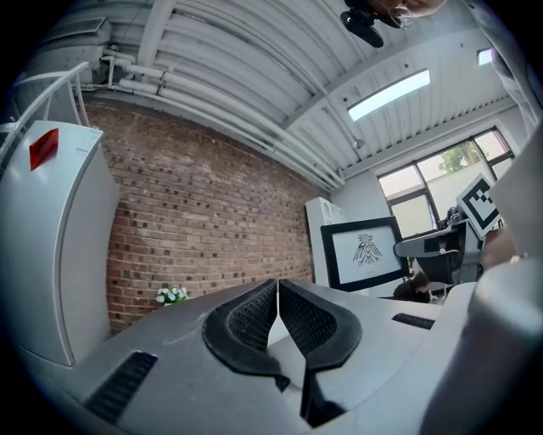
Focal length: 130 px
**Question:** The frame seen near x=364, y=252 or the point at x=201, y=126: which one is nearer the camera?
**Answer:** the frame seen near x=364, y=252

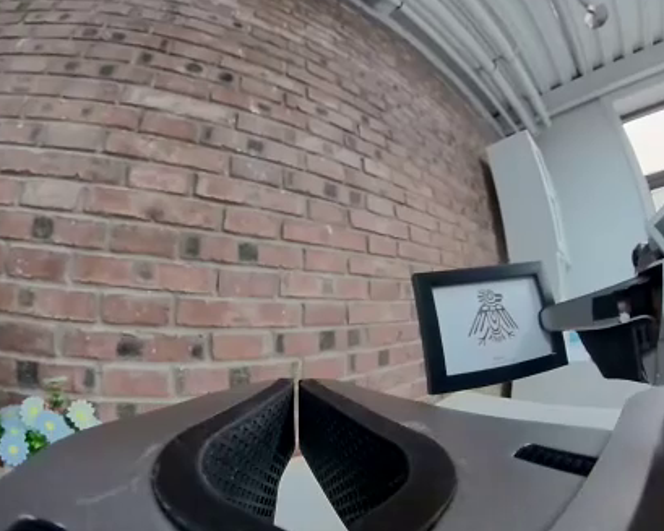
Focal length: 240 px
**Question:** The point at x=138, y=351 or the point at x=343, y=432: which one is nearer the camera?
**Answer:** the point at x=343, y=432

